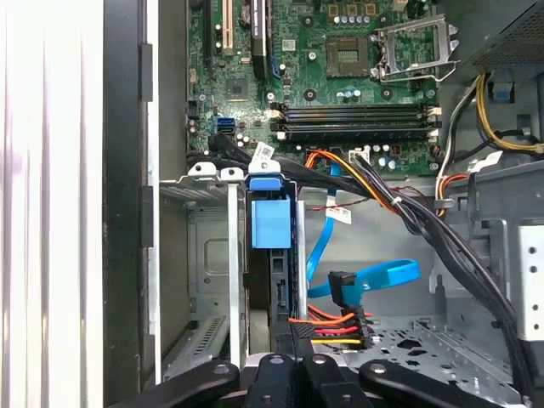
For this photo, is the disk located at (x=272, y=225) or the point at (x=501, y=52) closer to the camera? the disk located at (x=272, y=225)
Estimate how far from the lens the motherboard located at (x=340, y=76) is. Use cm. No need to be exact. 33cm
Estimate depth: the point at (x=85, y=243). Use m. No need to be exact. 0.34m
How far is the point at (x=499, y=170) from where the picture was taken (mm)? 236mm
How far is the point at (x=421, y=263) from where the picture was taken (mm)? 338mm
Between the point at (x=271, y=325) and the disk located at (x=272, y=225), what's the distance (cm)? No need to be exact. 5cm
